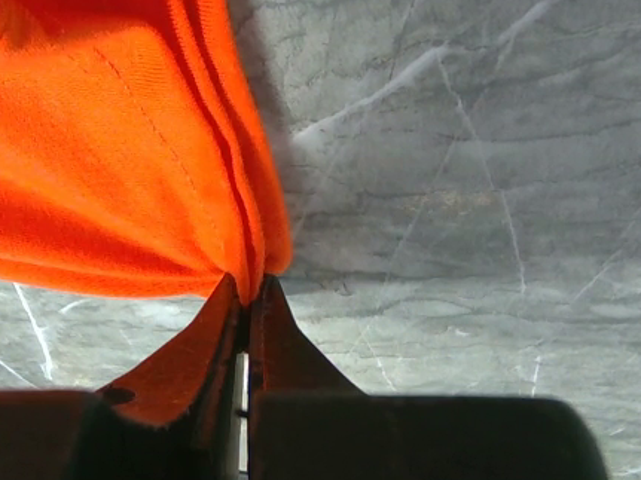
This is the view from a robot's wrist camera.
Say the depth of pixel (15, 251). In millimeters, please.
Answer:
132 mm
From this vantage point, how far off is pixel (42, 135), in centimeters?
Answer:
10.7 cm
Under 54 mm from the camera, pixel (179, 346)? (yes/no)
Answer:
No
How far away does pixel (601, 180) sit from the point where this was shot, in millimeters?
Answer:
104 mm
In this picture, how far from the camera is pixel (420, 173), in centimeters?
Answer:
10.9 cm
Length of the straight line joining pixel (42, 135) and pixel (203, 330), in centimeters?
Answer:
4.9 cm
